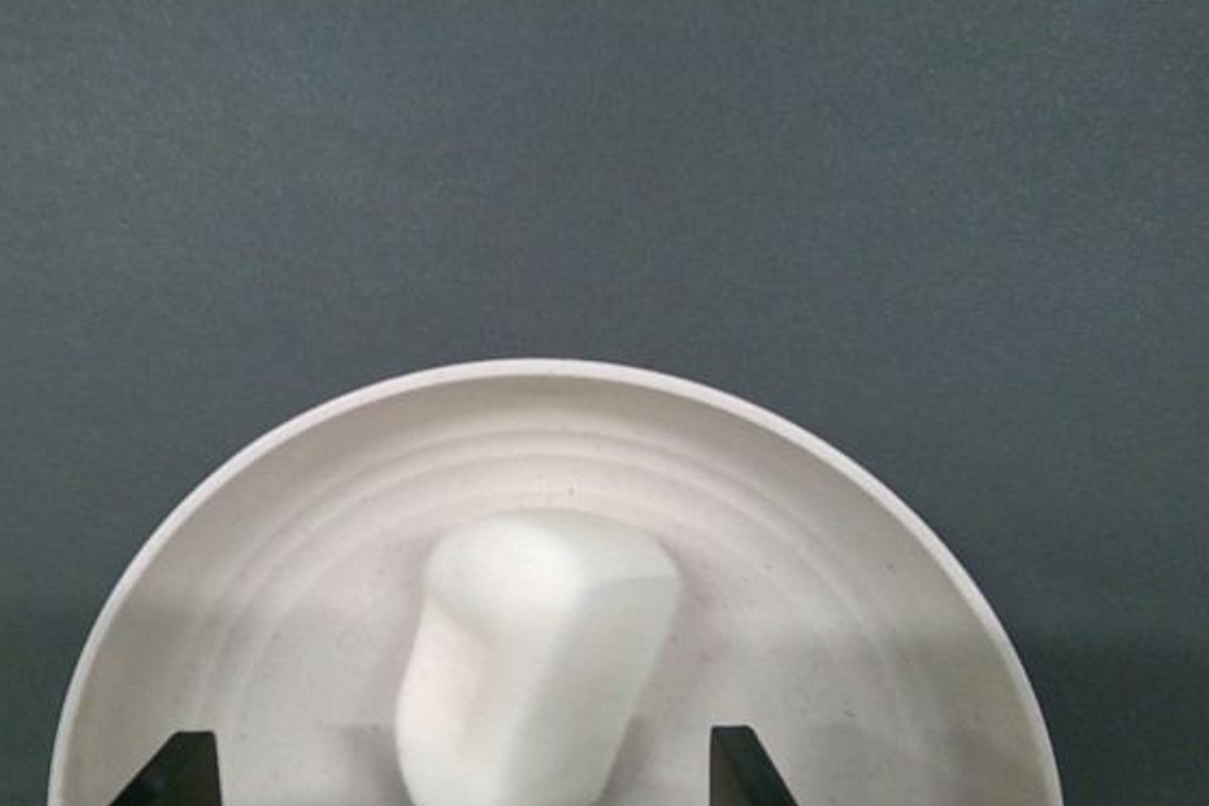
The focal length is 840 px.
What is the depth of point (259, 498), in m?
0.173
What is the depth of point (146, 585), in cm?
16.9
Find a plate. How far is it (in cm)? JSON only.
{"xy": [255, 568], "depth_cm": 17.9}
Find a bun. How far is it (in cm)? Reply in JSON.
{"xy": [532, 678], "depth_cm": 17.3}
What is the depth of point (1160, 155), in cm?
17.1
